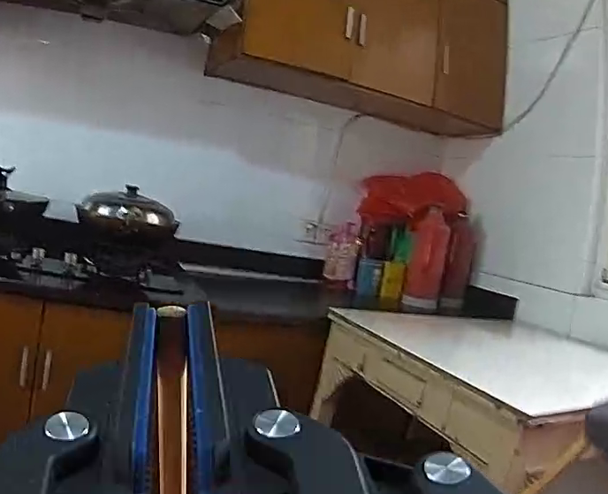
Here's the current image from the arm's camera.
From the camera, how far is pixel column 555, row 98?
5.9 feet.
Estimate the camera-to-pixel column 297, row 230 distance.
6.9 feet.
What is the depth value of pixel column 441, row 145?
7.8 feet.
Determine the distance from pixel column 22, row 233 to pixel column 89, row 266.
0.7 feet.
